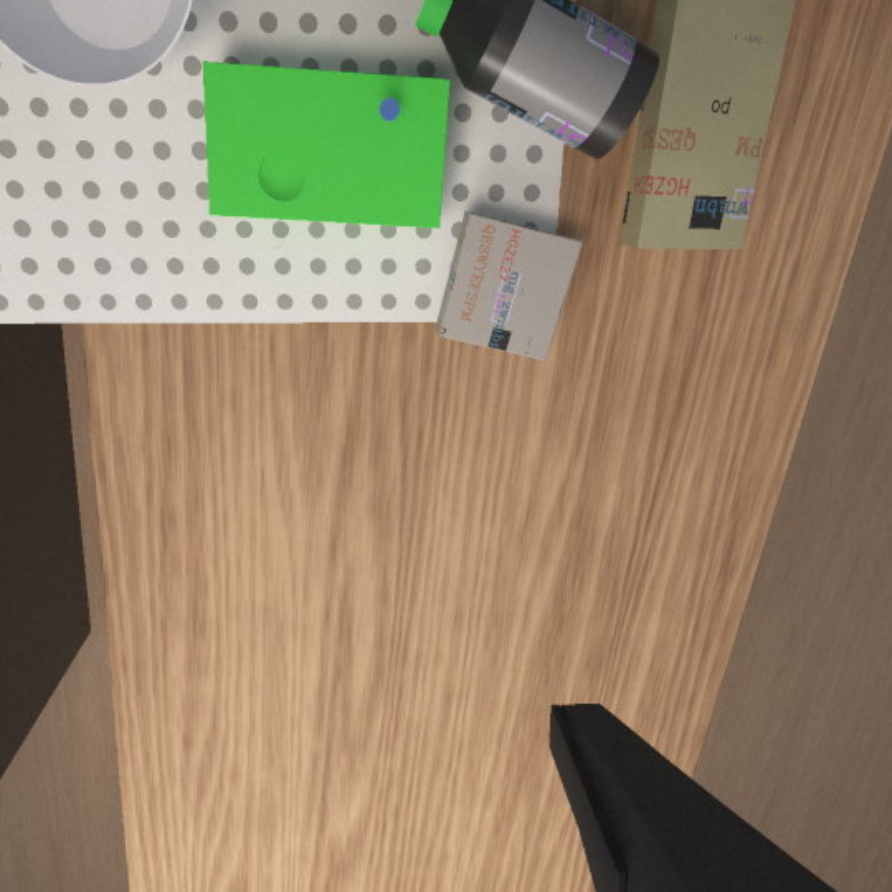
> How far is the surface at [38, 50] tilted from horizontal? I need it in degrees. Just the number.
65
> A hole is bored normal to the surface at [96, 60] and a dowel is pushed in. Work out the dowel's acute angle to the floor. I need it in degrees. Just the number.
27
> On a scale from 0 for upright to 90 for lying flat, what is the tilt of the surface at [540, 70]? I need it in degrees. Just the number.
70
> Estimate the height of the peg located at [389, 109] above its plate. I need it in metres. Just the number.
0.008
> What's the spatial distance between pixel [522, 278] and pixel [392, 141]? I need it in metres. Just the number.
0.112
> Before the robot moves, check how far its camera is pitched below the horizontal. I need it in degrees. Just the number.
68
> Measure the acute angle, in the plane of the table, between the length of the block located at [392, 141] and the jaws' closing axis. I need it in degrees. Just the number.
3
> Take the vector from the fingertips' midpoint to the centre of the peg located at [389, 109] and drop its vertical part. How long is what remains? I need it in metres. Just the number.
0.114
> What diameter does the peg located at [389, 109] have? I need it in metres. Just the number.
0.011
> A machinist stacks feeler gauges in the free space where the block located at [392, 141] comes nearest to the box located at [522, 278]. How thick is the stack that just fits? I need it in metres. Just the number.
0.017
